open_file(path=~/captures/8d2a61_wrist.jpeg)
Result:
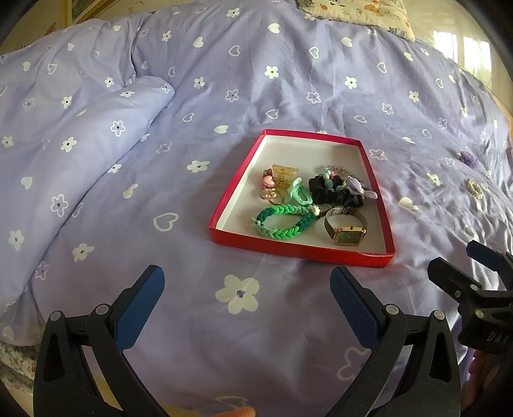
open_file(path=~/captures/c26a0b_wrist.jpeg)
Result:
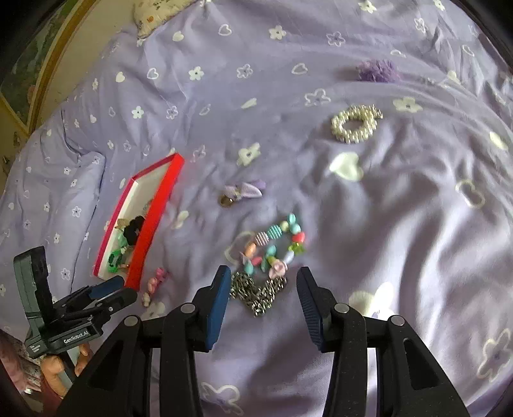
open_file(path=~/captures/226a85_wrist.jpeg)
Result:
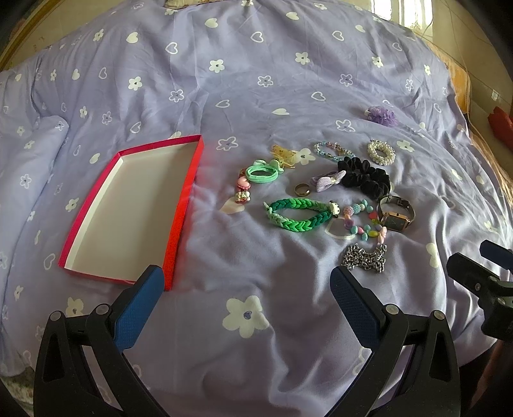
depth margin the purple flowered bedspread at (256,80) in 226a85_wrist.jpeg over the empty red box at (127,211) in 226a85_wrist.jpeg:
16.9 cm
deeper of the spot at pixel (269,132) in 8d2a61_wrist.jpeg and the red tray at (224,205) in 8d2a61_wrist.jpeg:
the spot at pixel (269,132) in 8d2a61_wrist.jpeg
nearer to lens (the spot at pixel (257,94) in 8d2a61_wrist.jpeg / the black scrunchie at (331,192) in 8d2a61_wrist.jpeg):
the black scrunchie at (331,192) in 8d2a61_wrist.jpeg
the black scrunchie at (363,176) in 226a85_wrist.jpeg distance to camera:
24.1 cm
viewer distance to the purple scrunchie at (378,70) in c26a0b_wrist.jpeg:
20.5 cm
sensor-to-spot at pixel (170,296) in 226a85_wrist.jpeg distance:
18.6 cm
